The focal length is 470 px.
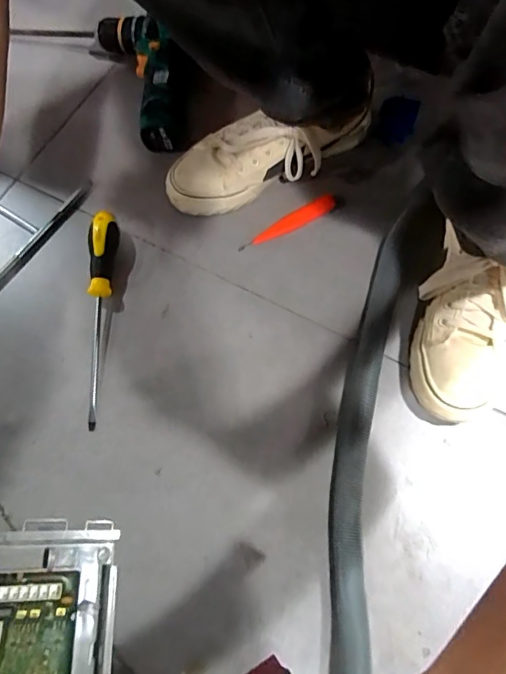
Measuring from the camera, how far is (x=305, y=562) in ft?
1.415

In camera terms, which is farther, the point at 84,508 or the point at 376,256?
the point at 376,256

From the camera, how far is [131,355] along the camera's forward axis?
0.504 meters

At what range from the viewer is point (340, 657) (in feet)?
1.276

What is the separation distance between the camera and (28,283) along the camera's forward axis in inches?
21.46

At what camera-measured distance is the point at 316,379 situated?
1.620ft

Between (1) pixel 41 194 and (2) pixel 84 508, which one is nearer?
(2) pixel 84 508

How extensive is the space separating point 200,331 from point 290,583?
26.1cm

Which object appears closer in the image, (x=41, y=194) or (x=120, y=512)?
(x=120, y=512)

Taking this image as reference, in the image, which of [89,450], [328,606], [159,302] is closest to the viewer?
[328,606]

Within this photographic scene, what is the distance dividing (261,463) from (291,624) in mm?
137

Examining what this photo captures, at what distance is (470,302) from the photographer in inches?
17.85

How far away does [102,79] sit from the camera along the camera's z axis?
652 millimetres

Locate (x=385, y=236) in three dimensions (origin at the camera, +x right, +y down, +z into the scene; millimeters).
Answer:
(152, -117, 547)

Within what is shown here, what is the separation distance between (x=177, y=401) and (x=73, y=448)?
11.5cm

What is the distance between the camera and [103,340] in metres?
0.506

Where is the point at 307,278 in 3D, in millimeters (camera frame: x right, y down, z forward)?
(62, -69, 546)

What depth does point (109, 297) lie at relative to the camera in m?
0.521

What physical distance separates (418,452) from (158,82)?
0.525 meters

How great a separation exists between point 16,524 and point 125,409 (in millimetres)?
147

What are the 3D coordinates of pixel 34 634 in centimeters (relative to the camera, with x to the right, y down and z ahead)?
(-11.8, 16.1, 25.1)

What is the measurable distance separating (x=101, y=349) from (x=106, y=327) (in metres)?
0.025

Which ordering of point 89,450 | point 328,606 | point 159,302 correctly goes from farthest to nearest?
point 159,302, point 89,450, point 328,606
